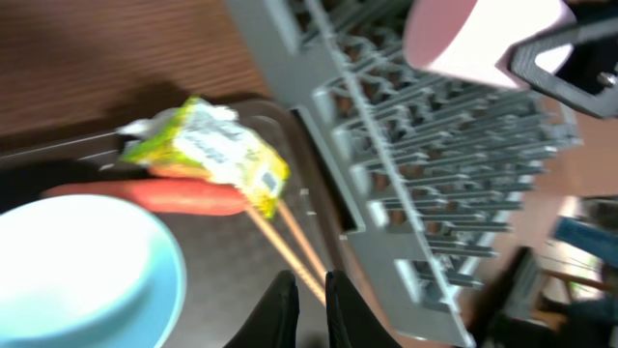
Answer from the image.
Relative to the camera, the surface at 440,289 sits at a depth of 0.305m.
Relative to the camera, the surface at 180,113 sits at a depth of 0.228m.
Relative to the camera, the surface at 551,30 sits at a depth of 0.176m.
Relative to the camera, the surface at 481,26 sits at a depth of 0.176m.
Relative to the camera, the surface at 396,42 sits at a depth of 0.417m.
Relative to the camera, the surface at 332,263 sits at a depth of 0.340m.
